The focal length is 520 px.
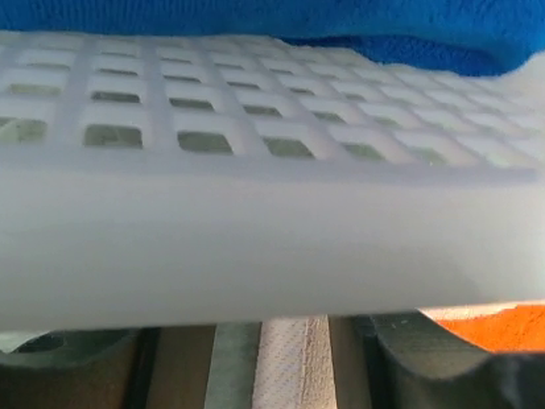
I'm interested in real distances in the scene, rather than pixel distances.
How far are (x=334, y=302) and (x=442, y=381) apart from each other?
0.136 feet

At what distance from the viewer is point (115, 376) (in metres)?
0.067

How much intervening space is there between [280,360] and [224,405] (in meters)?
0.024

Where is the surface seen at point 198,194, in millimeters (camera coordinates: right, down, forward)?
(-10, -1, 72)

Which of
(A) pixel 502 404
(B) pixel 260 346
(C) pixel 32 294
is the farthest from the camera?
(B) pixel 260 346

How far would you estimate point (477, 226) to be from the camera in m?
0.083

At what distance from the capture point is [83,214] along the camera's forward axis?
2.70 inches

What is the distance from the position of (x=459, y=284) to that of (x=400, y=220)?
1.8cm

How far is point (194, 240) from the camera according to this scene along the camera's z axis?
2.86 inches

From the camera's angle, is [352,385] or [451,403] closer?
[451,403]

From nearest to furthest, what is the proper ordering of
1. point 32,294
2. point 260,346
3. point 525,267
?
point 32,294 < point 525,267 < point 260,346

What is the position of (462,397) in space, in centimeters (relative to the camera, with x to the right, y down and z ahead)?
(1.5, 1.5, 4.1)

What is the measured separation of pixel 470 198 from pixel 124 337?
5.8 cm

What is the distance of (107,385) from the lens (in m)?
0.064

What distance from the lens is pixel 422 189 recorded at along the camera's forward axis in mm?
80

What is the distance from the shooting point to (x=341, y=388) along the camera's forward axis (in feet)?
0.346

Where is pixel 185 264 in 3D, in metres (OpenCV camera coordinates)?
(-0.012, 0.008, 0.073)

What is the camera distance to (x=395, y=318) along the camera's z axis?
0.090 metres

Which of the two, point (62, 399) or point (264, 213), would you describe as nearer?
point (62, 399)

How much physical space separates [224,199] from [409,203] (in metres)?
0.029

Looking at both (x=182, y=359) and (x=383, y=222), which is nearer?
(x=383, y=222)

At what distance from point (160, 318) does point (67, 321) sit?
12 millimetres

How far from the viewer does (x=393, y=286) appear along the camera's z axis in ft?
0.277
